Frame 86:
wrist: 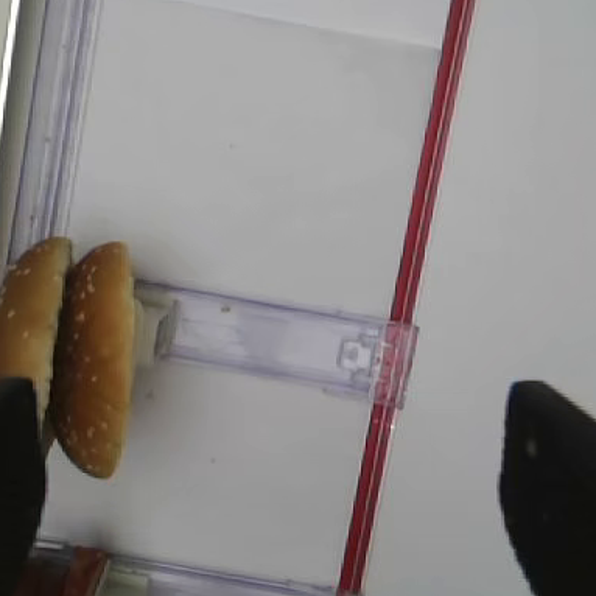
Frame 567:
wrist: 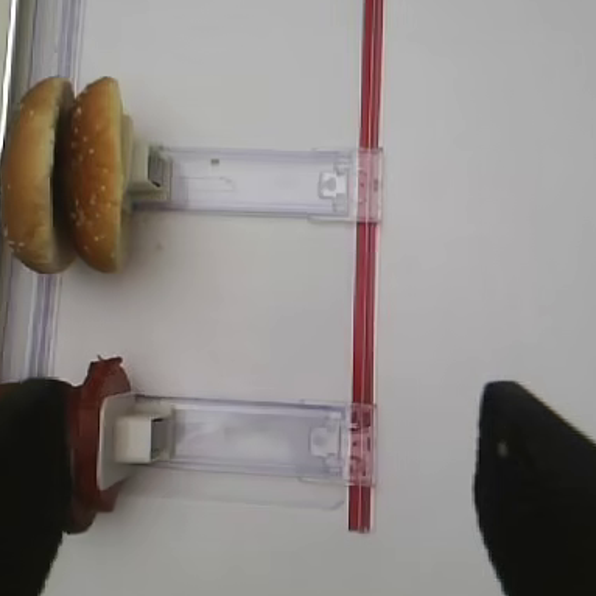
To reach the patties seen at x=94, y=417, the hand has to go left.
